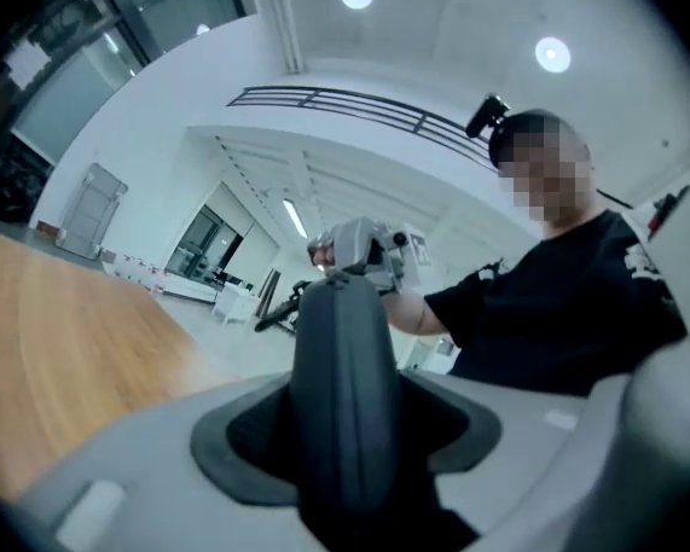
Say the depth of the point at (384, 120).
(a) 0.41 meters (b) 0.64 meters (c) 1.01 meters (d) 1.59 meters
(d) 1.59 meters
How much distance separates the camera from the point at (413, 139)?
(a) 2.33 meters (b) 4.08 meters (c) 0.76 meters (d) 1.33 meters
(d) 1.33 meters
What's farther from the viewpoint: the point at (235, 332) or the point at (366, 121)?
(a) the point at (235, 332) (b) the point at (366, 121)
(a) the point at (235, 332)
What's the length of the vector from the point at (384, 120) to the point at (235, 332)?
(a) 4.03 meters (b) 2.15 meters
(a) 4.03 meters
Quick one: depth of the point at (479, 190)?
(a) 1.22 meters (b) 0.84 meters (c) 2.59 meters (d) 1.78 meters
(a) 1.22 meters
